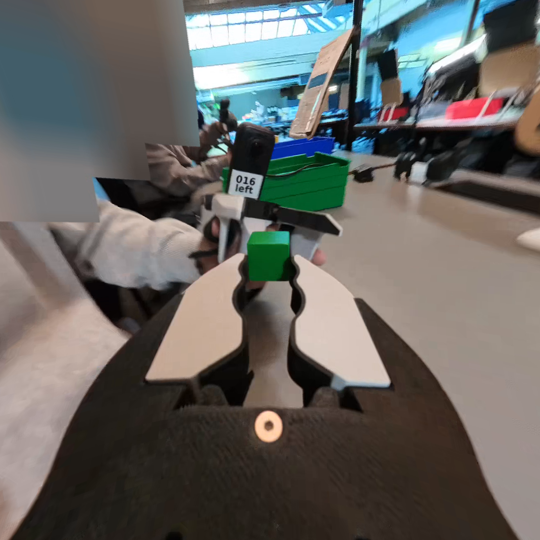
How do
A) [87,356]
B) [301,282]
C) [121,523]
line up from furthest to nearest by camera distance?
[87,356] → [301,282] → [121,523]

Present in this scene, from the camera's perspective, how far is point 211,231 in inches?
9.27

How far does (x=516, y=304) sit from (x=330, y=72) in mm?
1258

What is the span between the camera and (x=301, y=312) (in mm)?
87

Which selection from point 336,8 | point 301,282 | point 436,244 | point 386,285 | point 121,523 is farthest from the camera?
point 336,8

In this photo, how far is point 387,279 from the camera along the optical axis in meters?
0.304

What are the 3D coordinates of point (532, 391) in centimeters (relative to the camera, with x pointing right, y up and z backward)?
(19.9, -9.2, -17.2)

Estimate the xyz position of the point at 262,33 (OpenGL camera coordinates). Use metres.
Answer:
(-0.162, 5.124, -4.917)

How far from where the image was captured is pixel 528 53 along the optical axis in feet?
4.114

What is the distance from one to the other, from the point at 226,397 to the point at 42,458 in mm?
142

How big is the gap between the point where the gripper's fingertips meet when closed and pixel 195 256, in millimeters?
122

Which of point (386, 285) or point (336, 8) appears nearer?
point (386, 285)

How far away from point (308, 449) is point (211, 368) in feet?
0.108

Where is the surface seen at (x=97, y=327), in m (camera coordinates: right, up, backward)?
(-0.213, -0.071, -0.280)

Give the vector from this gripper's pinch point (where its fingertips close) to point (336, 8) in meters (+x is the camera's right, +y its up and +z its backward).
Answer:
(1.333, 5.220, -4.375)

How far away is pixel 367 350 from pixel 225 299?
5.5cm

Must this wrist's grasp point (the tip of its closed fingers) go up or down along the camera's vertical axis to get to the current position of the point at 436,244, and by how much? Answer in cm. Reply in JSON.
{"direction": "up", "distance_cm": 3.3}

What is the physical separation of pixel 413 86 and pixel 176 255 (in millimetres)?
6905

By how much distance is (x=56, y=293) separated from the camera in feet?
0.919

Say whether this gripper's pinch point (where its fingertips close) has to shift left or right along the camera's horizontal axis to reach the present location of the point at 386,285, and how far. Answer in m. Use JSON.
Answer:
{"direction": "right", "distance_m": 0.152}

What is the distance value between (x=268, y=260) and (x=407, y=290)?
0.228m

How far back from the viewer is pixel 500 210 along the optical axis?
421mm

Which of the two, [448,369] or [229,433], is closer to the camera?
[229,433]

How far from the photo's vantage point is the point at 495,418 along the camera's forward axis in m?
0.161

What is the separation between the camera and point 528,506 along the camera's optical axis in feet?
0.413

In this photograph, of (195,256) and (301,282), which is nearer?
(301,282)

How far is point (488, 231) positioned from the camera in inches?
14.43
